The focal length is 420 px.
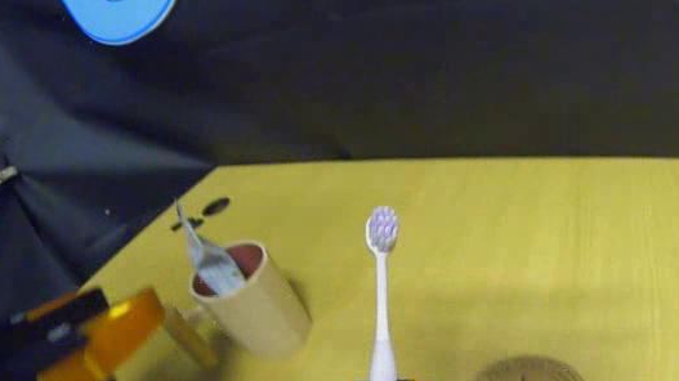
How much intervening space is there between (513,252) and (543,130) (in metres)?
0.178

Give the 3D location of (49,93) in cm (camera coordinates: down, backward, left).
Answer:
(-24.7, -72.2, 63.7)

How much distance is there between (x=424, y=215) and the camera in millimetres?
473

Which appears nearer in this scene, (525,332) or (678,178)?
(525,332)

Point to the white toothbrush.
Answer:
(383, 299)

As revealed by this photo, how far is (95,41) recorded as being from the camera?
563mm

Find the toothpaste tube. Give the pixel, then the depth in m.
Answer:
[209,259], 0.305 m

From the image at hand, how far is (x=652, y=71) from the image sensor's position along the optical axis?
0.313 m

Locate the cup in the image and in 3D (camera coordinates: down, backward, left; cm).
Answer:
(255, 299), at (9.6, -31.2, 6.7)

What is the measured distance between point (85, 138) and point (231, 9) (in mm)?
532

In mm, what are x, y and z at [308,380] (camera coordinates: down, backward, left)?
(185, -323, 29)

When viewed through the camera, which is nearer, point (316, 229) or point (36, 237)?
point (316, 229)

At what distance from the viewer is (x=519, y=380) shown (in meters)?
0.255

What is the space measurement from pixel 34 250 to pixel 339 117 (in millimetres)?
891

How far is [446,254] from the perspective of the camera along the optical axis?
40.5 cm

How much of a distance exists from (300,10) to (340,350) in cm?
39.9

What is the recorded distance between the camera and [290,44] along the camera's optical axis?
47.0cm

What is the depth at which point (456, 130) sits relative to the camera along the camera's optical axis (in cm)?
49.6

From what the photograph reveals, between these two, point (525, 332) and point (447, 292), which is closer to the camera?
point (525, 332)

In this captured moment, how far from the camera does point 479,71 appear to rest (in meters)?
0.411
